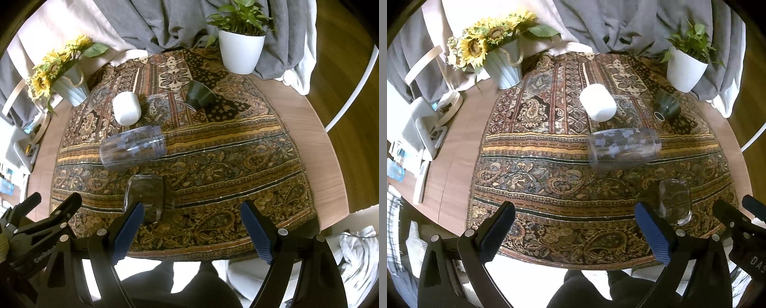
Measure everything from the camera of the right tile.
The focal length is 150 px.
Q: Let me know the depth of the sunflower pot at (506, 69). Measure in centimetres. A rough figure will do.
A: approx. 33 centimetres
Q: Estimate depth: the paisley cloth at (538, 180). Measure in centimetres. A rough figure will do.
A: approx. 25 centimetres
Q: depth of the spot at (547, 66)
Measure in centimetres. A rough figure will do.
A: approx. 45 centimetres
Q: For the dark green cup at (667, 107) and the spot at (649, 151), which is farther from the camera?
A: the dark green cup at (667, 107)
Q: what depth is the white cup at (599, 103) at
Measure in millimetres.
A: approx. 270 millimetres
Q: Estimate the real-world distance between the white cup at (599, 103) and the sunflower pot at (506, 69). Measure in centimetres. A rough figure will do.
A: approx. 31 centimetres
